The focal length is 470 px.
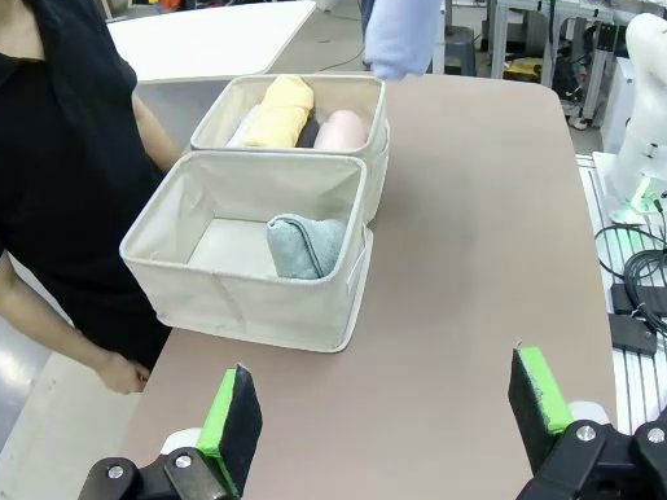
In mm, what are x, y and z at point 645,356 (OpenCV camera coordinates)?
(531, 186, 661)

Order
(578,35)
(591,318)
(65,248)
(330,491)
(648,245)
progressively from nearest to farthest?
(330,491) → (591,318) → (65,248) → (648,245) → (578,35)

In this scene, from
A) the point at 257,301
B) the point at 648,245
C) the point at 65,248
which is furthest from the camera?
the point at 648,245

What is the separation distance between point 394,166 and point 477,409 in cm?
45.7

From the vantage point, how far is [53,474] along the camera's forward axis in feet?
4.226

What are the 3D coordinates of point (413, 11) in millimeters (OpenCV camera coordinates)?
(86, -254, 450)

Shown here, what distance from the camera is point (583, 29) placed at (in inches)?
84.93

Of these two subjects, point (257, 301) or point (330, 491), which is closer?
point (330, 491)

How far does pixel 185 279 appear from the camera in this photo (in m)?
0.524

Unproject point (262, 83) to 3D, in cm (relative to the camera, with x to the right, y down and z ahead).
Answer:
(-13.0, -30.2, 80.8)

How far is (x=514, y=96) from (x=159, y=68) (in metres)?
0.980

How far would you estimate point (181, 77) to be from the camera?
1179mm

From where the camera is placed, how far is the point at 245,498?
46.7cm

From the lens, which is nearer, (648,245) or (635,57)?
(635,57)

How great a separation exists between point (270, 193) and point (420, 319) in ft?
0.945

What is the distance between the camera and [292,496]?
0.464 m

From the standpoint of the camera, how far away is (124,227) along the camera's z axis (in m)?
0.714

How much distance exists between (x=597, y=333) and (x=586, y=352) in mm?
38

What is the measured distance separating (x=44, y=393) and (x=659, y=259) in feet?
6.517

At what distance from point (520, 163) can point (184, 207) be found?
581 millimetres

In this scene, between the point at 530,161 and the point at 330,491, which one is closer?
the point at 330,491

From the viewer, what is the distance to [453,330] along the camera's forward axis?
58.6 cm

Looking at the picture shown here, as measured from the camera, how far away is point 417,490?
457 millimetres
